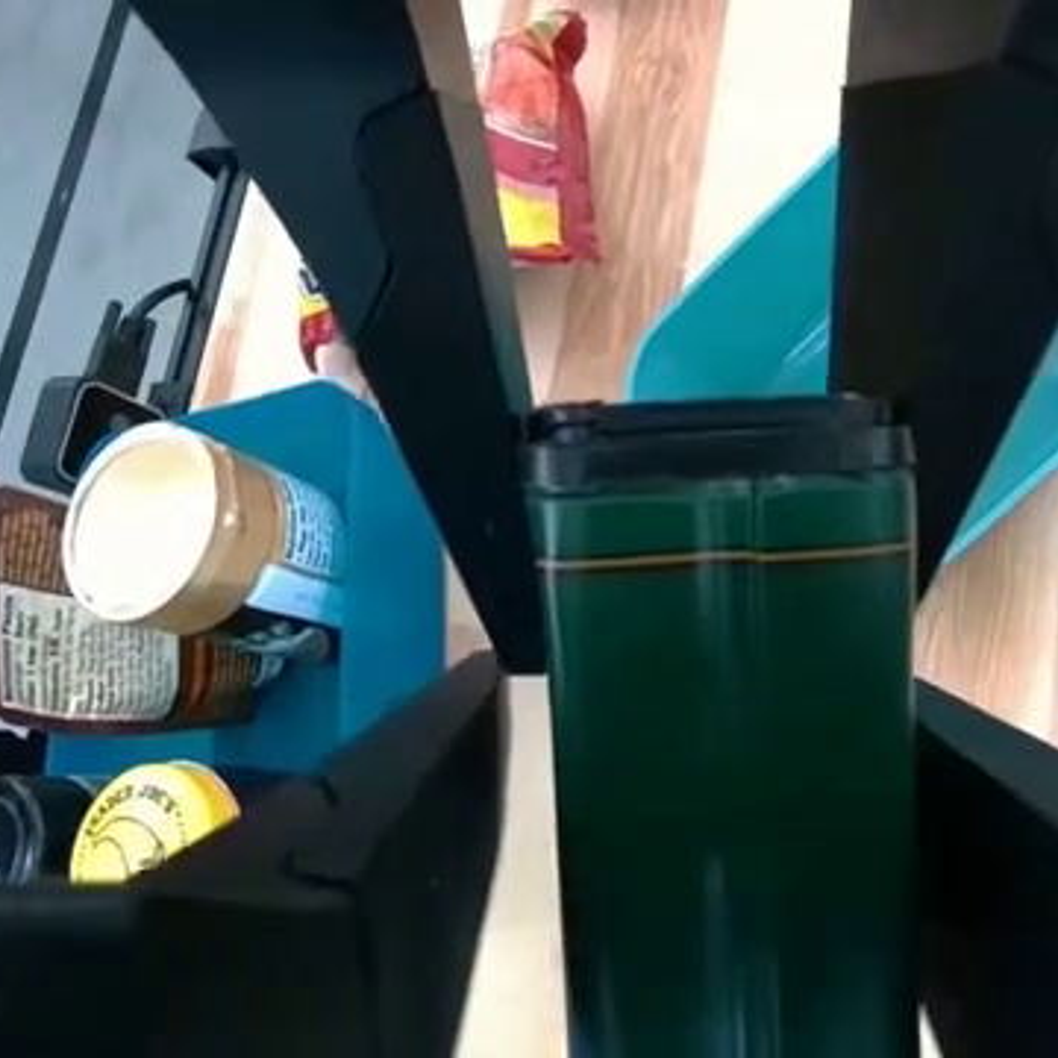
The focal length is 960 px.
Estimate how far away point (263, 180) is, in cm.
6.6
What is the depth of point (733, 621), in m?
0.07
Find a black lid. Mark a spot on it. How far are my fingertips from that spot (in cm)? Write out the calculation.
Where the fingertips would meet: pixel (683, 693), depth ≈ 10.9 cm
Black lid: pixel (783, 436), depth ≈ 6.9 cm
Ahead = object depth - fingertip depth = 6.9 - 10.9 = -4.0 cm
Right of the fingertips ≈ 0.3 cm
Down from the fingertips ≈ -2.5 cm
Straight-line distance = √(ahead² + right² + down²) = √((-4.0)² + 0.3² + (-2.5)²) = 4.7 cm
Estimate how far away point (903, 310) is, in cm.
7.7
